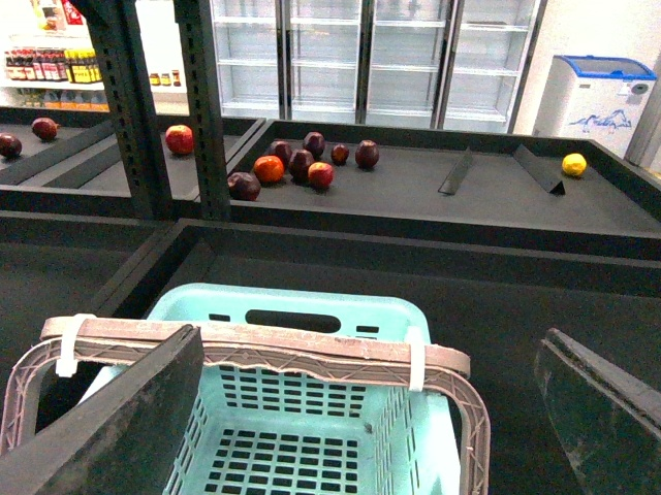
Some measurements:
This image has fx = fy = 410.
- lens-to-basket at (301, 434) distance (centimetres): 51.8
- less depth (the spot at (438, 404) vs the spot at (250, 385)): spot at (438, 404)
- sensor-to-spot at (169, 452) distance (centimetres): 8.6
